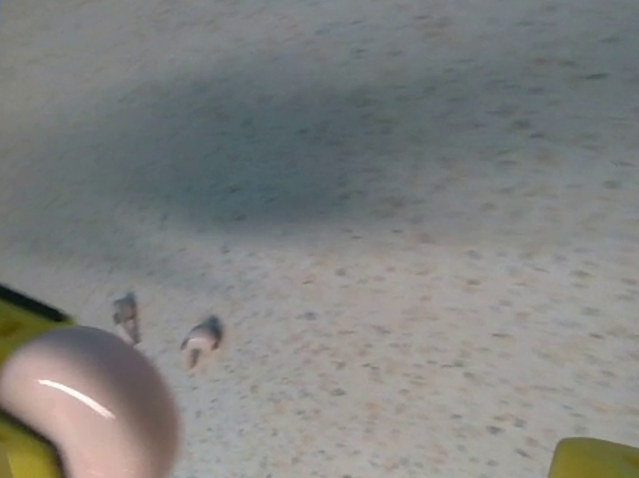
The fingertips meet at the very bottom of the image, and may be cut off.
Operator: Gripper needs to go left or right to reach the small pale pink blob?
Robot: left
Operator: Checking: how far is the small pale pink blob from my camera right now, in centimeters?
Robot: 12.6cm
